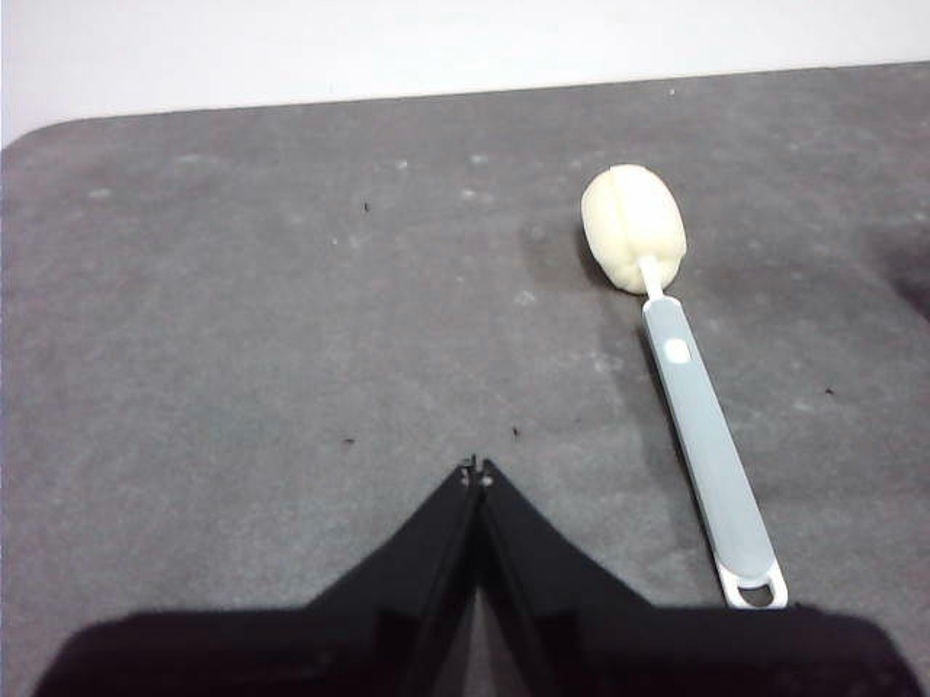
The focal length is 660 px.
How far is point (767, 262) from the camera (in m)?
0.406
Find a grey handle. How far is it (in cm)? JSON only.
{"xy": [747, 565], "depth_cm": 22.3}
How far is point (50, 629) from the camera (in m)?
0.221
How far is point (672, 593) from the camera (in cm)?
22.6
